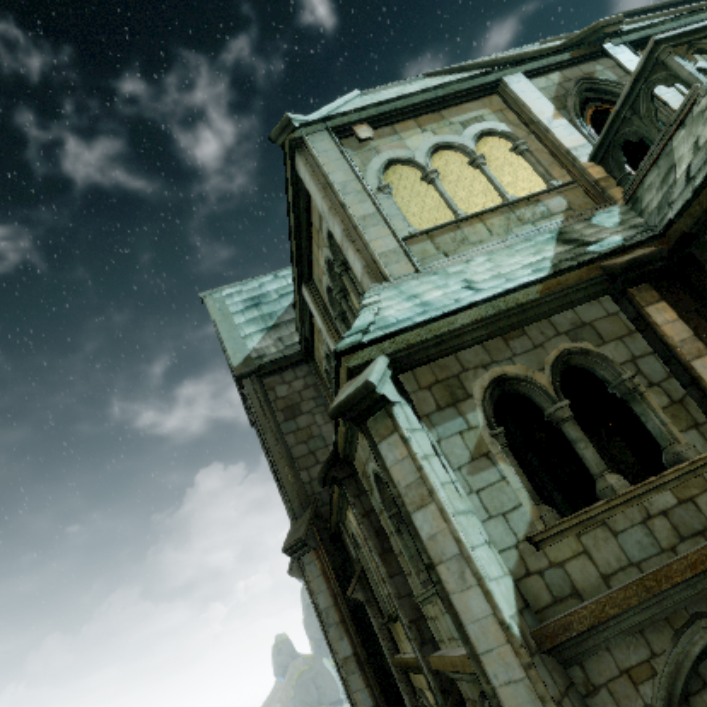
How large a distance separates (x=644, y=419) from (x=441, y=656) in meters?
4.00

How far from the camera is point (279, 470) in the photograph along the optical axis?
54.1 feet

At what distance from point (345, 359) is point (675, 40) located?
7.04 metres

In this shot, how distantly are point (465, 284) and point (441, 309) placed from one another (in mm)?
1081

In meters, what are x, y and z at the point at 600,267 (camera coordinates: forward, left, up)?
(7.60, -3.27, 1.16)

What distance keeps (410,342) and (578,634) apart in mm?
3503

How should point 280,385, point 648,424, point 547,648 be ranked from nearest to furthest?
point 547,648 → point 648,424 → point 280,385

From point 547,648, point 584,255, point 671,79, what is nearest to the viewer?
point 547,648

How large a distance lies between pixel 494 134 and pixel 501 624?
29.7 ft

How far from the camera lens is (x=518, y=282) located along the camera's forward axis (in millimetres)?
7370

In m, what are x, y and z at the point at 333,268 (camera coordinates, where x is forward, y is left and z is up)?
(12.34, 0.48, 1.92)

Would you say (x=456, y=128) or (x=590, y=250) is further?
(x=456, y=128)

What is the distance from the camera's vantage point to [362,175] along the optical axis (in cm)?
1024

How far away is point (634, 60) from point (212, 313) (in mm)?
14943

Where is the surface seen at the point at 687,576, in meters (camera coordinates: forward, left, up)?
(5.79, -3.34, -2.24)

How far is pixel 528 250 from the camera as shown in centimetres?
874

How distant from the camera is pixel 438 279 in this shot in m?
8.45

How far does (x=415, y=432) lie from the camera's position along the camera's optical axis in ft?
21.0

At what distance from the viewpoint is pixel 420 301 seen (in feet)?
25.7

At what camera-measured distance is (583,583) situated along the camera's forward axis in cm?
591

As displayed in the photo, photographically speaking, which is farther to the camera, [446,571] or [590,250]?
[590,250]

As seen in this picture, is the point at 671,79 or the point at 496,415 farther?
the point at 496,415

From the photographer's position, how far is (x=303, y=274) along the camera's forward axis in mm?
13967
